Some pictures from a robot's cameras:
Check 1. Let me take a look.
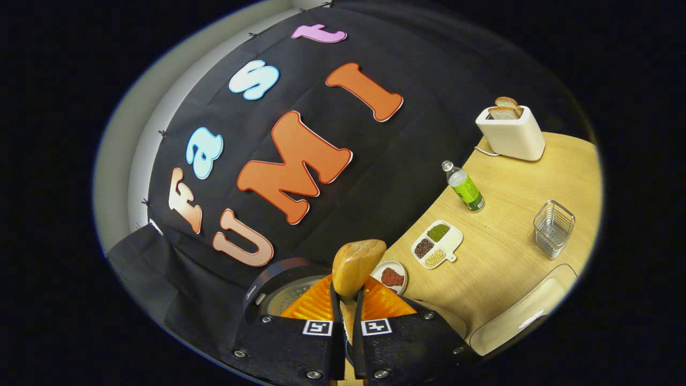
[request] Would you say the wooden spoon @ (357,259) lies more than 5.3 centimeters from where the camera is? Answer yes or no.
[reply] Yes.
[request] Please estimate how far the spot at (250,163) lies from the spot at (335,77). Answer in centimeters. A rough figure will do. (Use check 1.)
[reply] 49 centimeters.
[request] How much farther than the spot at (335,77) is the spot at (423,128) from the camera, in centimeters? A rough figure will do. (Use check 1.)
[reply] 8 centimeters.
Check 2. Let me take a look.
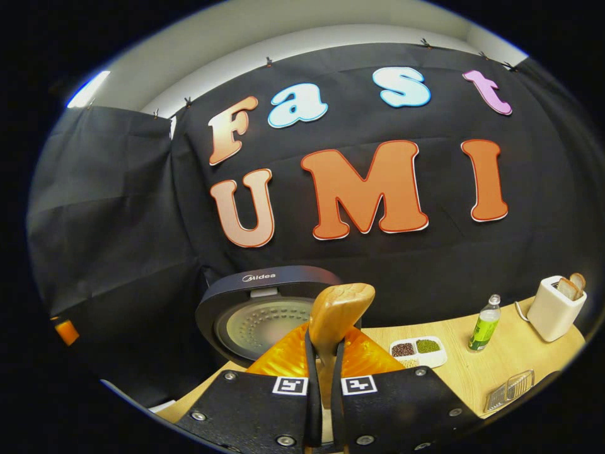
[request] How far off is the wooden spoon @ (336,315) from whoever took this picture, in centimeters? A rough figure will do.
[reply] 10 centimeters.
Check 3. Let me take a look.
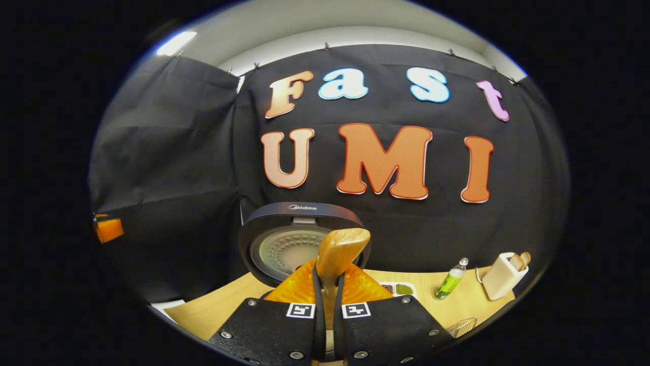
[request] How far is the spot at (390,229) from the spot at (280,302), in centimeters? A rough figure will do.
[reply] 63 centimeters.
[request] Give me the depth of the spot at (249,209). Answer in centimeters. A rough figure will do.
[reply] 97 centimeters.
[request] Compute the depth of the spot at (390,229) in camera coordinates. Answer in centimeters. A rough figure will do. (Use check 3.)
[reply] 61 centimeters.
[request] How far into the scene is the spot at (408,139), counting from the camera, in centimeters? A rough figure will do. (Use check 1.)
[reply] 59 centimeters.
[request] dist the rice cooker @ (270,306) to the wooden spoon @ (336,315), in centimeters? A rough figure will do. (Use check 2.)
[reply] 15 centimeters.
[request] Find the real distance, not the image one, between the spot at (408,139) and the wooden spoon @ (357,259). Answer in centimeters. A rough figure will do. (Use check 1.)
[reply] 61 centimeters.
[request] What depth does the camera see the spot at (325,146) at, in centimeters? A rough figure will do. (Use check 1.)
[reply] 57 centimeters.
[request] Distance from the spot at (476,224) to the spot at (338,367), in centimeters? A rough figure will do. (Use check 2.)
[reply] 67 centimeters.
